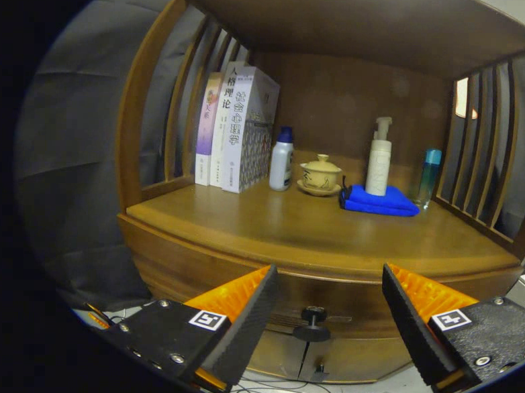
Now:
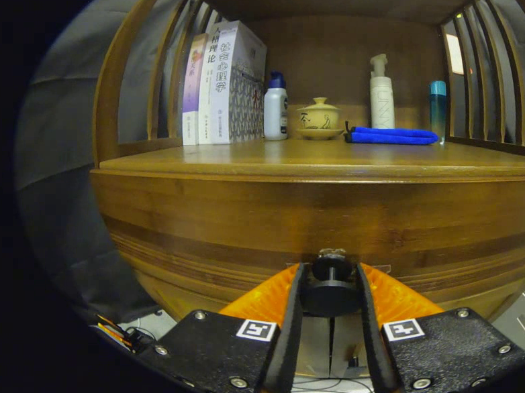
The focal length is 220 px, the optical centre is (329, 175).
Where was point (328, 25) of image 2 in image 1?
[344, 70]
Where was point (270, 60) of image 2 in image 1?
[283, 98]
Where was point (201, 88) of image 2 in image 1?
[214, 133]
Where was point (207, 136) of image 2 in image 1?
[218, 180]
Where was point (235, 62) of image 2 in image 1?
[249, 114]
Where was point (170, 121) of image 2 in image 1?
[185, 160]
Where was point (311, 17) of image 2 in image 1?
[329, 58]
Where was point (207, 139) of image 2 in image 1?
[218, 183]
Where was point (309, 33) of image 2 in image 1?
[324, 77]
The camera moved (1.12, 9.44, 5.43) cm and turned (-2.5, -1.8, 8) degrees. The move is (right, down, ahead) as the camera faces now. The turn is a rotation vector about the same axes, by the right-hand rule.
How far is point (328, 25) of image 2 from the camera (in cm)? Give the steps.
Match in image 1: (344, 70)
Lens distortion: too large to triangulate
Estimated depth ≈ 40.0 cm
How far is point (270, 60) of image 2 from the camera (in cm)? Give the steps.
Match in image 1: (283, 98)
Lens distortion: too large to triangulate
Estimated depth ≈ 42.3 cm
